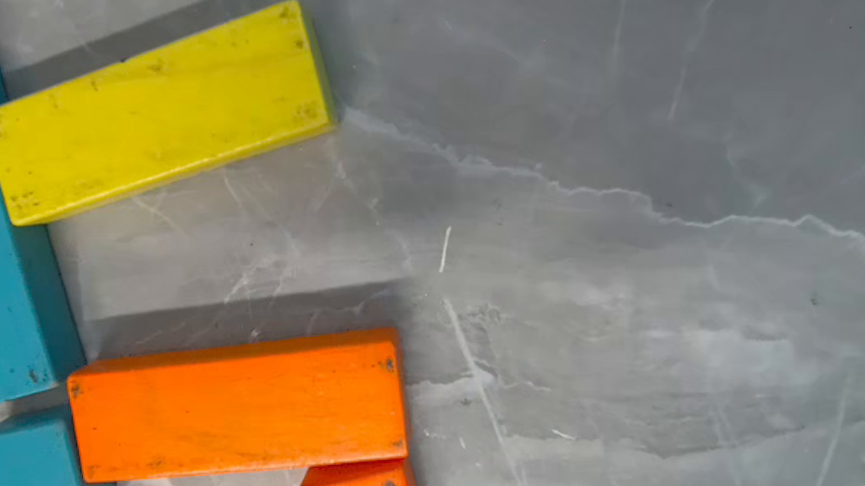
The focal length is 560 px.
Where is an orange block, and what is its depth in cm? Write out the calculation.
Position in the image: (297, 402)
Edge pixels: (74, 422), (403, 392)
Size in pixels = sqrt((403 - 74)^2 + (422 - 392)^2) = 330 px
Real size: about 9.0 cm
Depth = focal length * real size / size in pixels = 560 * 9.0 / 330 = 15.3 cm
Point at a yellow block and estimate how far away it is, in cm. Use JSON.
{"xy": [225, 96], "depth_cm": 14.0}
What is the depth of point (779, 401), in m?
0.144
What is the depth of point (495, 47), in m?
0.145
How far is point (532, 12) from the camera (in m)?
0.143
